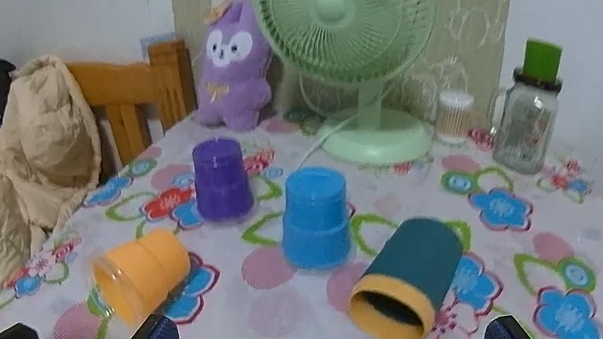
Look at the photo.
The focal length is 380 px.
Camera depth of the orange cup located at column 144, row 274 relative to the green lid: closer.
Compared with the purple cup located at column 221, row 178, the purple plush toy is, in distance from the camera, farther.
Pushing the purple plush toy to the green desk fan moves it, in depth from the camera, closer
In this shot, the vertical image direction of the orange cup located at column 144, row 274 with respect to the cotton swab box located at column 455, row 116 is down.
In the image, the orange cup located at column 144, row 274 is, relative to the green lid, on the left.
compared to the purple plush toy, the green lid is more to the right in this shot.
